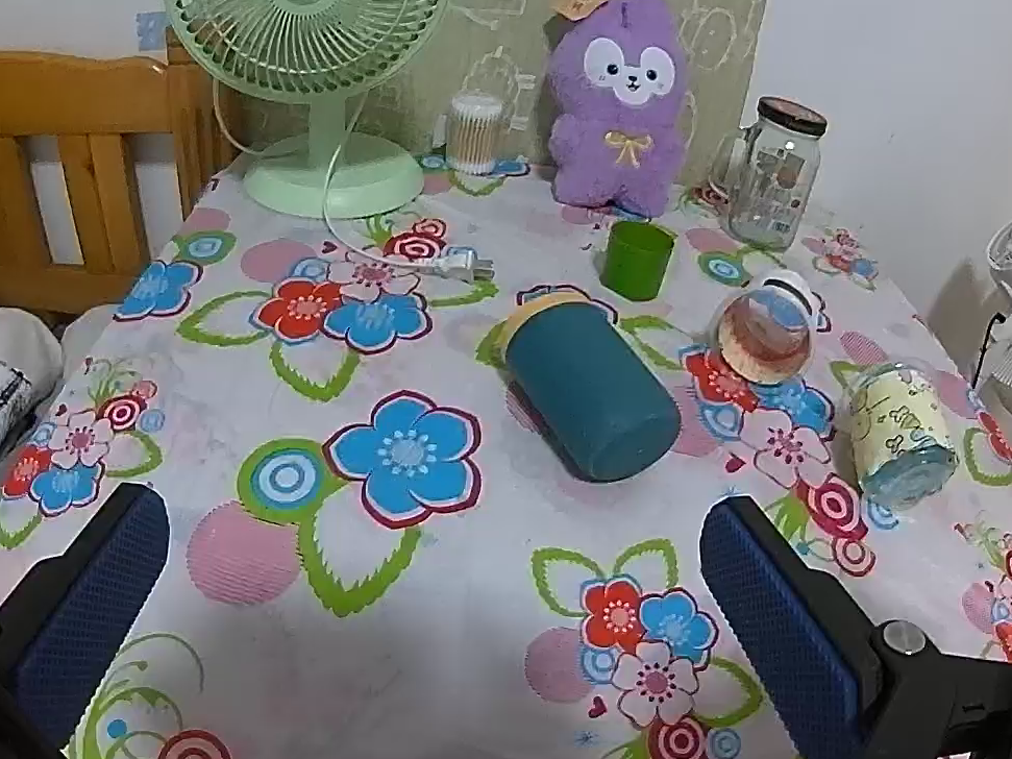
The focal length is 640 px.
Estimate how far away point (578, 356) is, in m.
0.346
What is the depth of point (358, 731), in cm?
21.7
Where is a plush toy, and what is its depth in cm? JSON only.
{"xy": [618, 67], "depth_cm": 56.6}
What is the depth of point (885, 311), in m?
0.513
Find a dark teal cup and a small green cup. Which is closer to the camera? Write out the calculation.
Dark teal cup: at (612, 419), depth: about 31.5 cm
Small green cup: at (635, 260), depth: about 47.1 cm
Compare the depths: 31.5 < 47.1
Closer to the camera: dark teal cup
